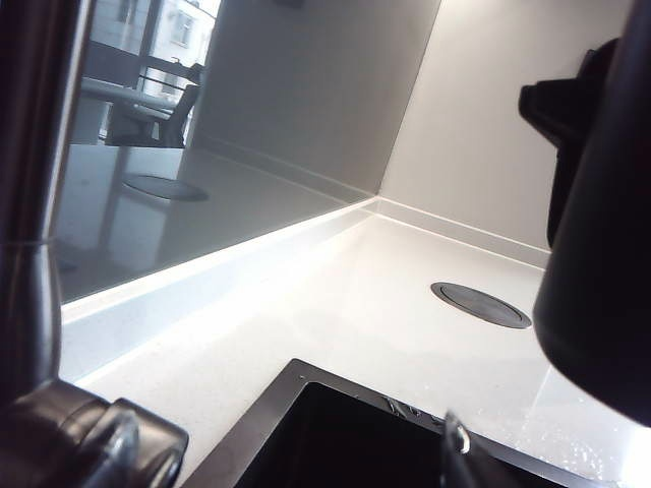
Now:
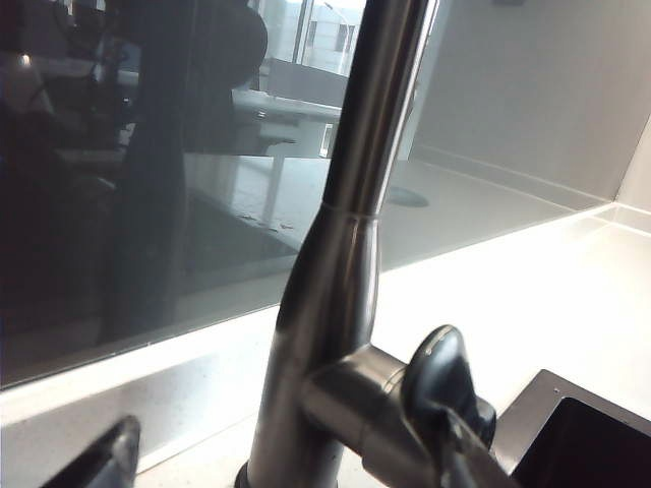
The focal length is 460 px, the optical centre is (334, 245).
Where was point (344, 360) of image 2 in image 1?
[17, 402]
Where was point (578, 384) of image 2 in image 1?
[323, 368]
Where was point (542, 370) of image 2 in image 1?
[293, 359]
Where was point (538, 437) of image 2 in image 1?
[279, 425]
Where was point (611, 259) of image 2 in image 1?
[371, 247]
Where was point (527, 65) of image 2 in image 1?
[281, 73]
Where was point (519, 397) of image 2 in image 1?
[267, 389]
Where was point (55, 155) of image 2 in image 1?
out of view
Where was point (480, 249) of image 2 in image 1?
[248, 247]
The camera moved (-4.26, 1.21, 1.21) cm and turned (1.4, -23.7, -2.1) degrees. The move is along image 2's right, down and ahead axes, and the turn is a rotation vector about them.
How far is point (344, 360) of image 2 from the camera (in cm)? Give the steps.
Same point in image 1: (17, 402)
Lens distortion: small
Without the rotation = (17, 402) rotated by (-1.4, 23.7, 2.1) degrees = (240, 381)
Shift in x = 240 - 344 = -104 px
Pixels from centre = 240 - 334 = -94 px
Depth = (focal length * move right - pixels from centre * move ahead) / shift = (460 * (-4.26) - (-94) * 1.21) / (-104) = (-1959.6 - (-113.74)) / (-104) = -1845.86 / (-104) = 17.7 cm
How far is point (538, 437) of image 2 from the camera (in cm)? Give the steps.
Same point in image 1: (279, 425)
Lens distortion: small
Without the rotation = (279, 425) rotated by (-1.4, 23.7, 2.1) degrees = (467, 446)
Shift in x = 467 - 538 = -71 px
Pixels from centre = 467 - 334 = 133 px
Depth = (focal length * move right - pixels from centre * move ahead) / shift = (460 * (-4.26) - 133 * 1.21) / (-71) = (-1959.6 - 160.93) / (-71) = -2120.53 / (-71) = 29.9 cm
